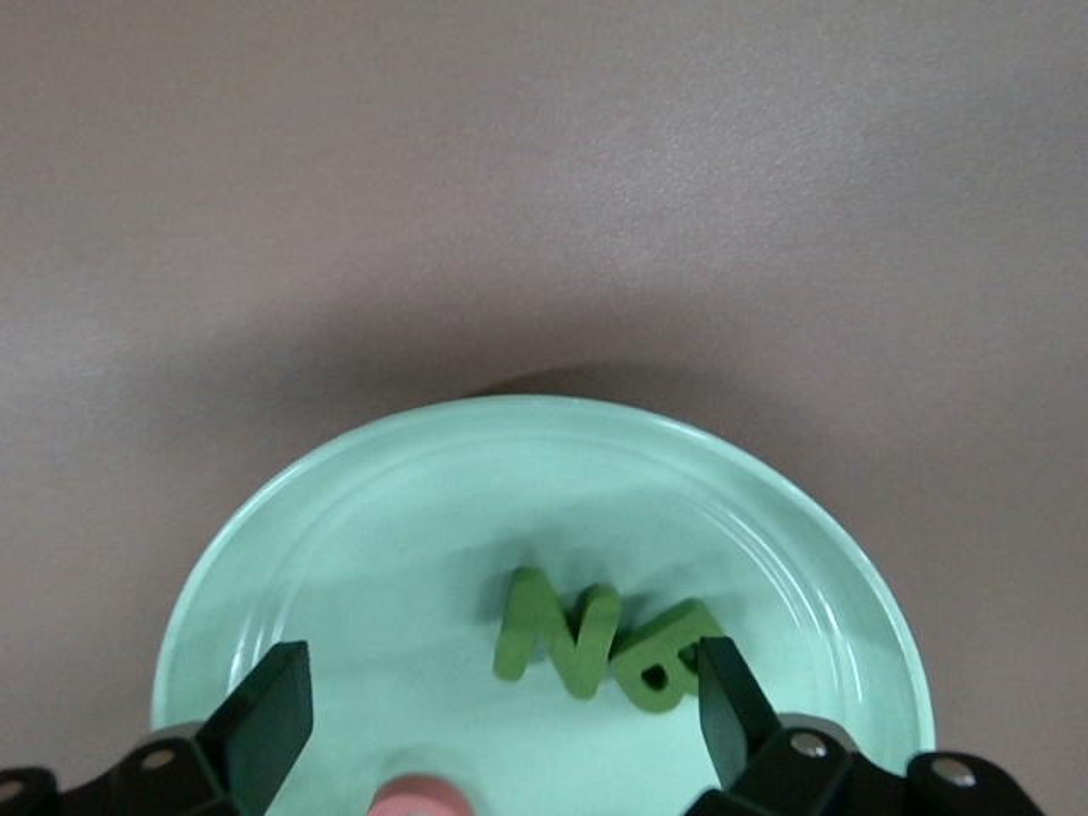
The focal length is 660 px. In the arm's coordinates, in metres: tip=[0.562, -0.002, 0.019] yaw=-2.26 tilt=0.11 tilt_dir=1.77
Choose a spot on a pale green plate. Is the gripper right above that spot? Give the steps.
Pale green plate: at (376, 553)
Spot straight below the gripper: (510, 624)
Offset right in the image ≈ -0.037 m
Offset up in the image ≈ 0.017 m
Image right, in the arm's axes = (cos(yaw), sin(yaw)) = (cos(-2.26), sin(-2.26)) = (-0.636, -0.772)
Image up, in the arm's axes = (-sin(yaw), cos(yaw)) = (0.772, -0.636)
Move = offset right × image right + offset up × image up = -0.037 × (-0.636, -0.772) + 0.017 × (0.772, -0.636) = (0.037, 0.018) m
Goal = tip + move = (0.562, -0.002) + (0.037, 0.018) = (0.599, 0.016) m
Length of the move = √(0.037² + 0.018²) = 0.041 m
Lined up (within 0.02 m)? 0.041 ≥ 0.02, so no
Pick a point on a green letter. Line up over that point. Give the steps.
Green letter: at (534, 616)
Spot straight below the gripper: (510, 624)
Offset right in the image ≈ 0.006 m
Offset up in the image ≈ 0.002 m
Image right, in the arm's axes = (cos(yaw), sin(yaw)) = (cos(-2.26), sin(-2.26)) = (-0.636, -0.772)
Image up, in the arm's axes = (-sin(yaw), cos(yaw)) = (0.772, -0.636)
Move = offset right × image right + offset up × image up = 0.006 × (-0.636, -0.772) + 0.002 × (0.772, -0.636) = (-0.002, -0.006) m
Goal = tip + move = (0.562, -0.002) + (-0.002, -0.006) = (0.560, -0.008) m
Length of the move = √((-0.002)² + (-0.006)²) = 0.006 m
Lined up to begin with (within 0.02 m)? 0.006 < 0.02, so yes
